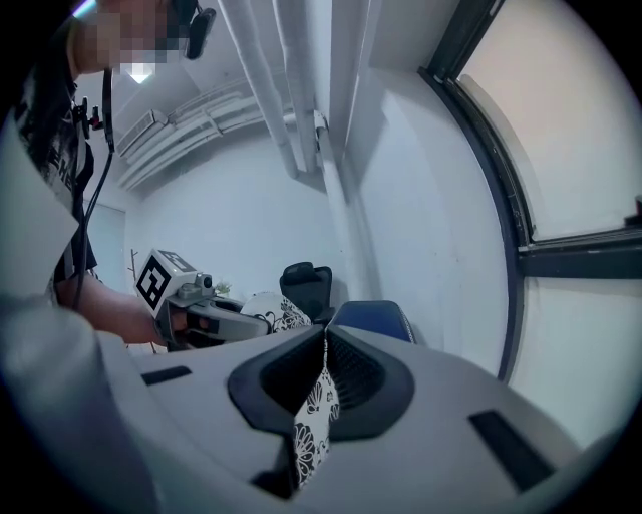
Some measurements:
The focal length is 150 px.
Taking 10 inches as the threshold, is the spot at pixel (379, 173) beyond it from the camera?
Yes.
Taking 100 inches as the threshold, is the spot at pixel (186, 207) beyond it from the camera?
No.
Taking 80 inches as the threshold, is the spot at pixel (343, 252) beyond it from the camera?
No.
Taking 10 inches as the threshold, is the spot at pixel (455, 173) beyond it from the camera?
Yes.
Taking 30 inches as the threshold, is the spot at pixel (444, 272) beyond it from the camera?
No.
Taking 120 inches as the threshold, is the spot at pixel (237, 145) beyond it from the camera?
No.
I need the actual distance from the spot at pixel (455, 173) to the spot at pixel (237, 145), not the on-screen one.
About 89.7 inches.
